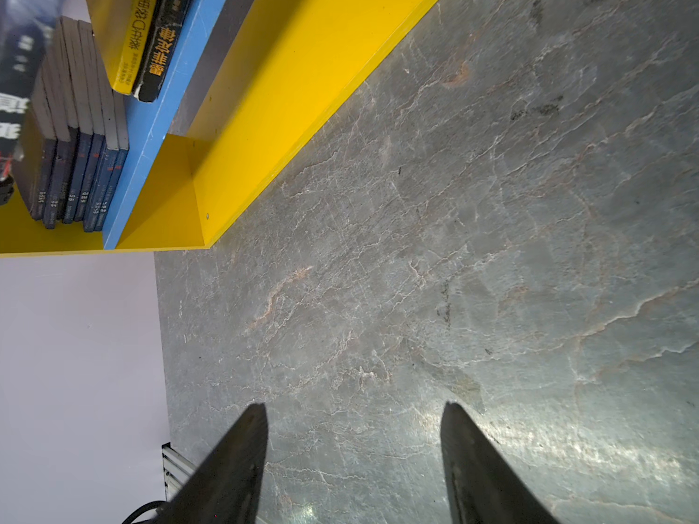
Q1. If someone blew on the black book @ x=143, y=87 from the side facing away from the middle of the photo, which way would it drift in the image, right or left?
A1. right

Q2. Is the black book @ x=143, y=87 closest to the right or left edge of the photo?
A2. left

